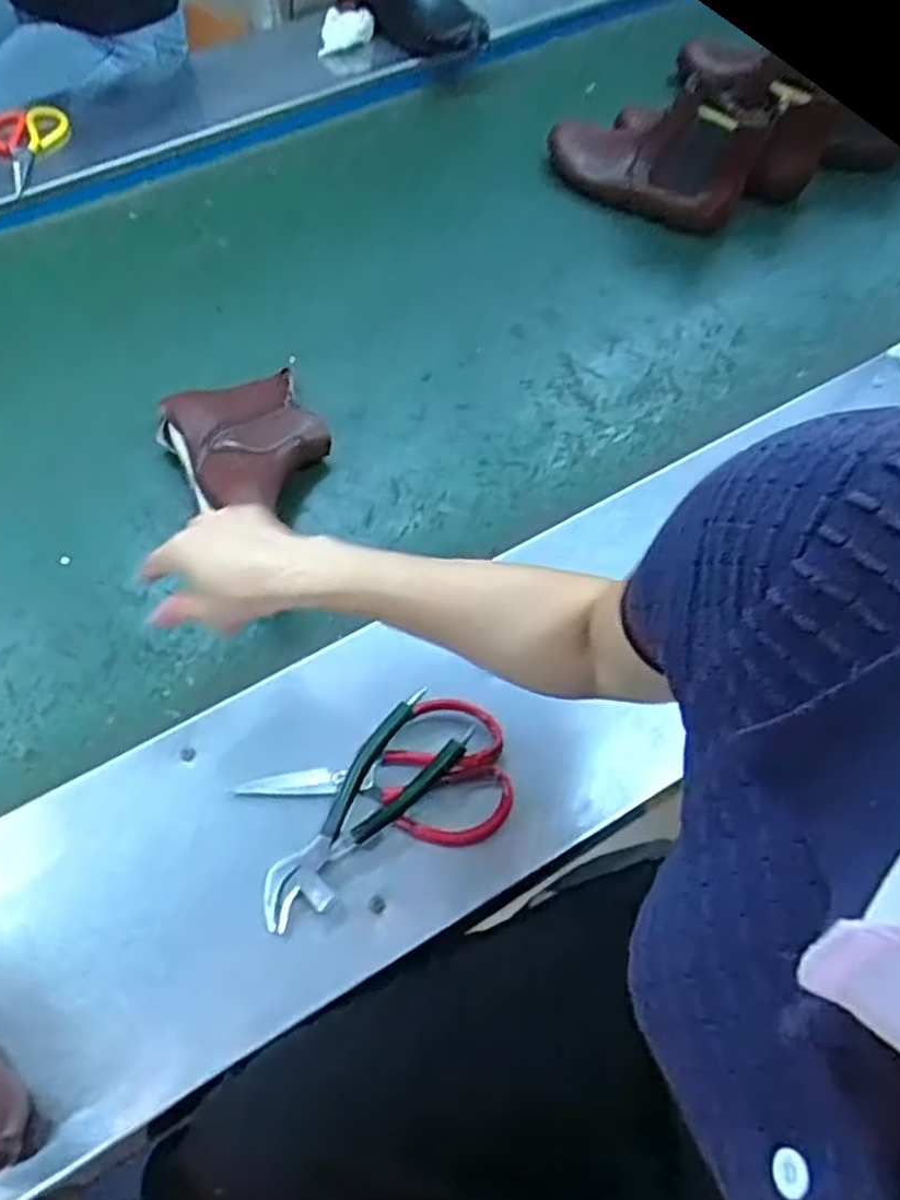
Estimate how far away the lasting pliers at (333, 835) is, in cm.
56.9
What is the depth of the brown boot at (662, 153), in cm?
93.0
